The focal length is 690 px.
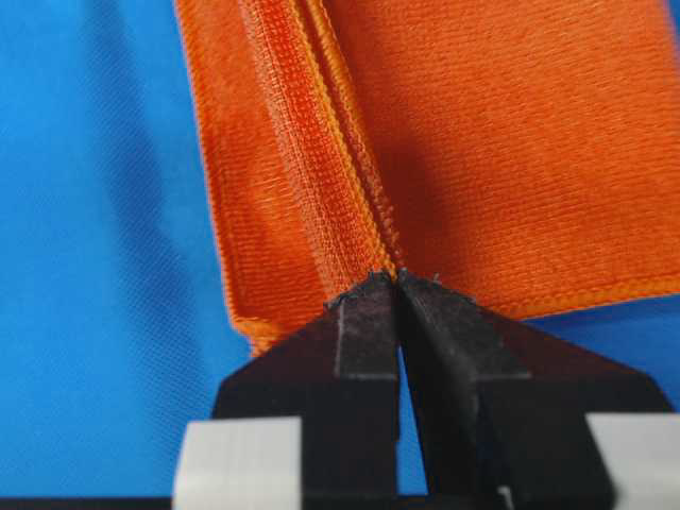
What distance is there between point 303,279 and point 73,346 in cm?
7.7

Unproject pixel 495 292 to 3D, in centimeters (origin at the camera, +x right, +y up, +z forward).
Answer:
(4.3, -0.7, 18.5)

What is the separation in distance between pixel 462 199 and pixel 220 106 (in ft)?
0.242

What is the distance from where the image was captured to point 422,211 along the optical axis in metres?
0.190

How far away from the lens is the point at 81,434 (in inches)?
8.16

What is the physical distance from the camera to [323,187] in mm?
173

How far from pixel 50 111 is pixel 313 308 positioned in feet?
0.347

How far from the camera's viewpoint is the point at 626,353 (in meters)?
0.193

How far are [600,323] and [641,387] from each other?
0.377 feet

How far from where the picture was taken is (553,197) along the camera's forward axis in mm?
188

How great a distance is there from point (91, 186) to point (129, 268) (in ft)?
0.092

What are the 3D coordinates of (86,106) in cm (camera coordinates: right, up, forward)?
(-7.7, 4.9, 21.4)

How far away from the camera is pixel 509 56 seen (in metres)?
0.196

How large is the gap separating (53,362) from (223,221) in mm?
71

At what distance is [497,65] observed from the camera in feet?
0.643

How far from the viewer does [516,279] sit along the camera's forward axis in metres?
0.185

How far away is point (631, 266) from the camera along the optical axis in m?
0.183

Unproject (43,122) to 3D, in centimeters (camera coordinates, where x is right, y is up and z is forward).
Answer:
(-9.1, 4.4, 21.5)
